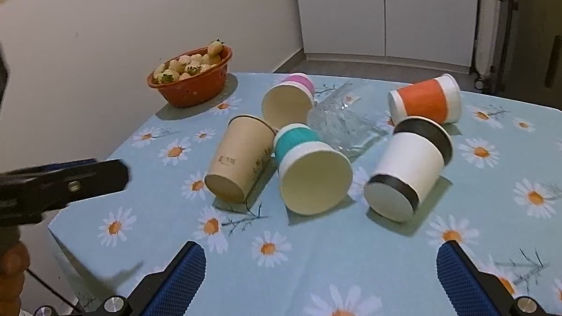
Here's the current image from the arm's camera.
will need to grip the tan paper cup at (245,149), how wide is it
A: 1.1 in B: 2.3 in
B
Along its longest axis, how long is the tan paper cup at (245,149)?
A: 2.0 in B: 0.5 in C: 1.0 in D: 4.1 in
D
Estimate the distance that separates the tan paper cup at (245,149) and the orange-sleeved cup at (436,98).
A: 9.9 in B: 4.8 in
A
